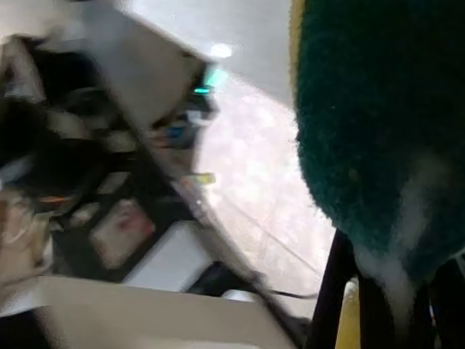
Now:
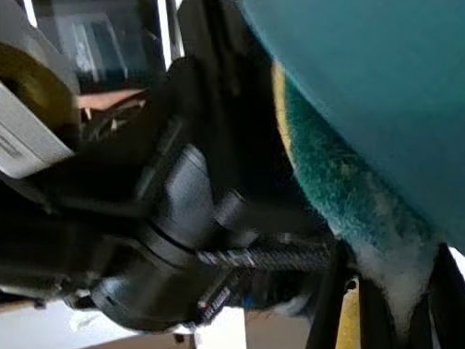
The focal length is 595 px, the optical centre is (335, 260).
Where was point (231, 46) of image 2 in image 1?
out of view
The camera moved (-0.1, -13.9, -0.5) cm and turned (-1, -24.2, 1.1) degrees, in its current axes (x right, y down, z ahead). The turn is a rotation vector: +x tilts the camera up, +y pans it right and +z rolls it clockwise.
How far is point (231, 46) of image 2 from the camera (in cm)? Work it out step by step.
Match in image 1: out of view, so can't triangulate
Depth ≈ 21.1 cm
